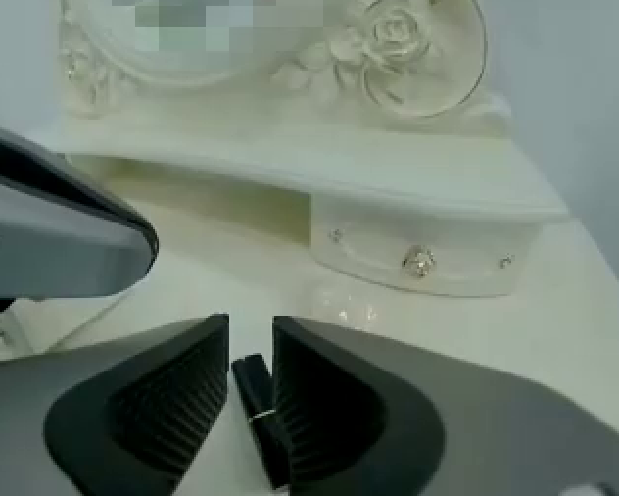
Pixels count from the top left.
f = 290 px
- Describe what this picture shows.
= A robot gripper is positioned over a cream-coloured dressing table with carved roses, a small drawer and a slim black object lying on its surface.
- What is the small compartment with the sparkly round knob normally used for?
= It is a drawer, normally used for storing small items.
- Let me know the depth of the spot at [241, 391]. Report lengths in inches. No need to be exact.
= 7
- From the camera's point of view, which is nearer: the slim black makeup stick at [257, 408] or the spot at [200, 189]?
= slim black makeup stick at [257, 408]
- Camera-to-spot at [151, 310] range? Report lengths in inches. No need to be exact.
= 9
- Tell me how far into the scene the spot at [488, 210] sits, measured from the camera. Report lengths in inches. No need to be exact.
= 7
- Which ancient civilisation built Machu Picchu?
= Machu Picchu was built by the Inca civilisation.
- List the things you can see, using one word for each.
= gripper, table, drawer, knob, mirror, roses, wall
